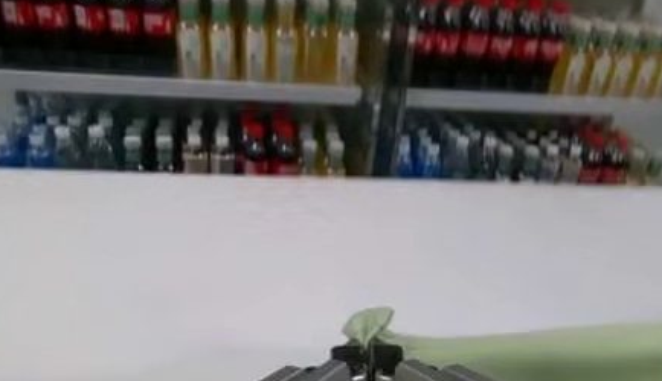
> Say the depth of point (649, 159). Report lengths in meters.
Approximately 1.514 m.
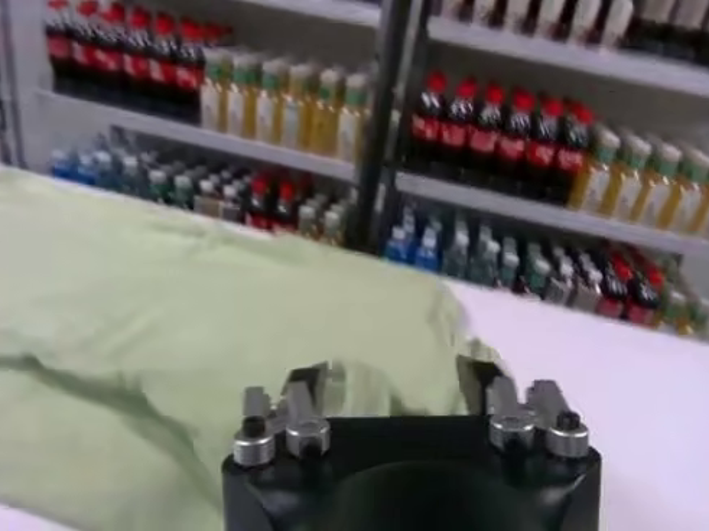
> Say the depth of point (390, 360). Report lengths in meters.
Approximately 0.374 m.
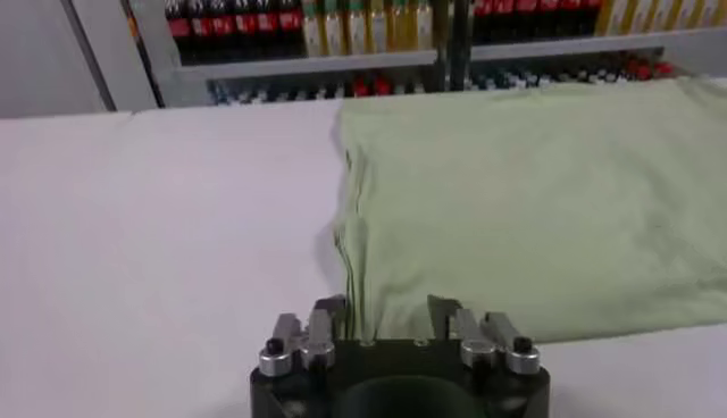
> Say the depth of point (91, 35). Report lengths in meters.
Approximately 1.820 m.
